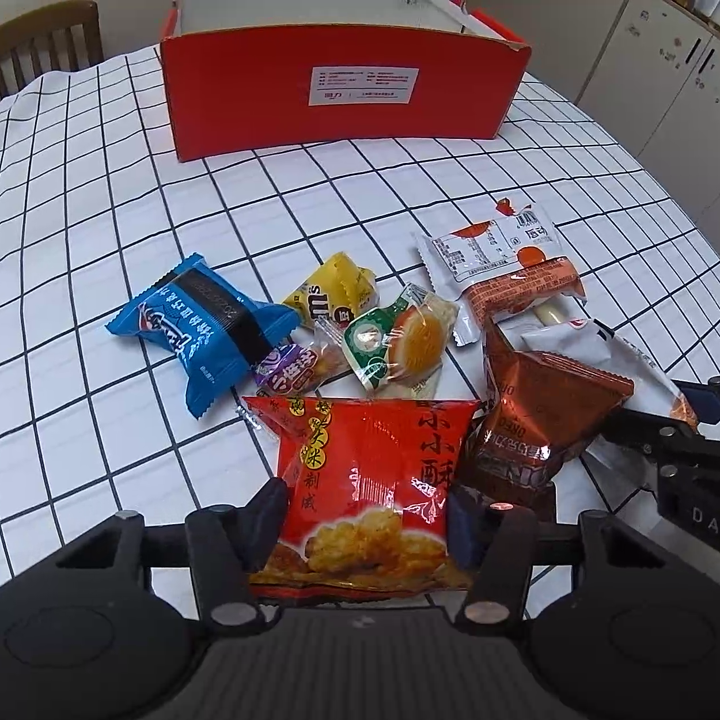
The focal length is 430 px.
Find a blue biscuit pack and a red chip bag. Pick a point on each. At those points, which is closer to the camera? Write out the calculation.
Blue biscuit pack: pixel (220, 334), depth: about 18.1 cm
Red chip bag: pixel (367, 472), depth: about 13.4 cm
Depths: 13.4 < 18.1
Closer: red chip bag
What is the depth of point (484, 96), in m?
0.28
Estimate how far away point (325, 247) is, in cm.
25.3
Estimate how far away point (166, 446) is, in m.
0.19
